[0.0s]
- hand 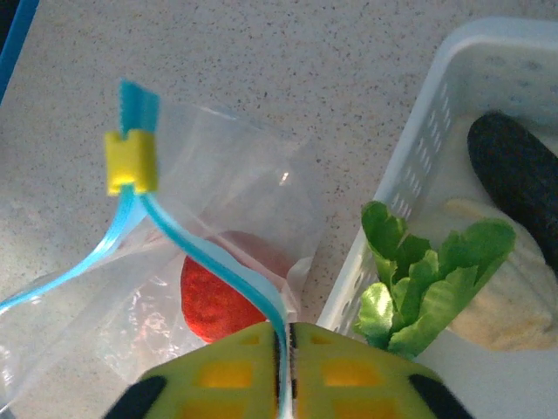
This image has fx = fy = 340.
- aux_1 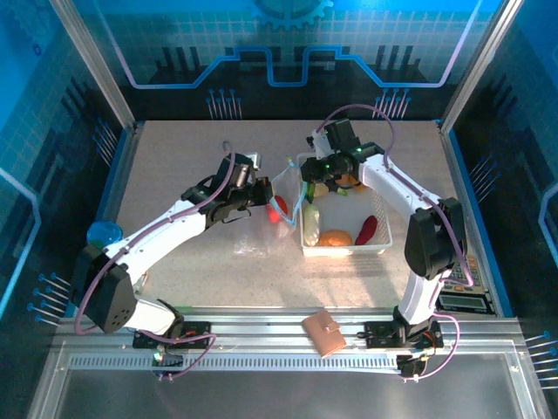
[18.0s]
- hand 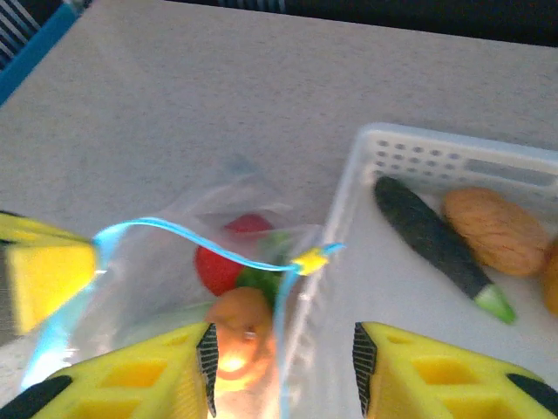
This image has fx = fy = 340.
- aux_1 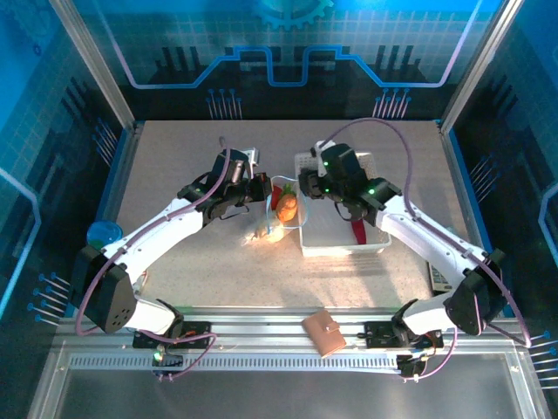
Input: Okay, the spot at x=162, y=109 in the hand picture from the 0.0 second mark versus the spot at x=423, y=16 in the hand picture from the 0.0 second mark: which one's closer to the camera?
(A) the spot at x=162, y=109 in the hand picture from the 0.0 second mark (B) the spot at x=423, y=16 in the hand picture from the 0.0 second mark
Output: (B) the spot at x=423, y=16 in the hand picture from the 0.0 second mark
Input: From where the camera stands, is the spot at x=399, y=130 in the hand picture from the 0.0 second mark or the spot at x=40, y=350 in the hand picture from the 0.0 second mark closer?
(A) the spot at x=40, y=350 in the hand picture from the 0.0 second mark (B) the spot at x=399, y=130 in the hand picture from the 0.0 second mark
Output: (B) the spot at x=399, y=130 in the hand picture from the 0.0 second mark
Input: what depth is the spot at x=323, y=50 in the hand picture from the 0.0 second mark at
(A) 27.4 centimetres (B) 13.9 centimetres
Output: (A) 27.4 centimetres
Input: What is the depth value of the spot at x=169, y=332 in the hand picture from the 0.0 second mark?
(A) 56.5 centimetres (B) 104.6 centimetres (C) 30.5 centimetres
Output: (C) 30.5 centimetres
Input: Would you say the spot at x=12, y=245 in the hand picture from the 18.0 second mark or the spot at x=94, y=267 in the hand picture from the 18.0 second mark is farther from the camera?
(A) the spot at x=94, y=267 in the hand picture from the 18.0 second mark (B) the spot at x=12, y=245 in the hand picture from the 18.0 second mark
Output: (A) the spot at x=94, y=267 in the hand picture from the 18.0 second mark
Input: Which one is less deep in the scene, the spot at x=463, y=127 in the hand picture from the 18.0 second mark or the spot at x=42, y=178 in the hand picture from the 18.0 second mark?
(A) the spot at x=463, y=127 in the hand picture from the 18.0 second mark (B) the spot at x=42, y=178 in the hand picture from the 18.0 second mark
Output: (A) the spot at x=463, y=127 in the hand picture from the 18.0 second mark
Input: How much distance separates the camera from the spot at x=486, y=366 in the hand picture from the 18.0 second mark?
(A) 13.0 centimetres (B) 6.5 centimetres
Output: (B) 6.5 centimetres
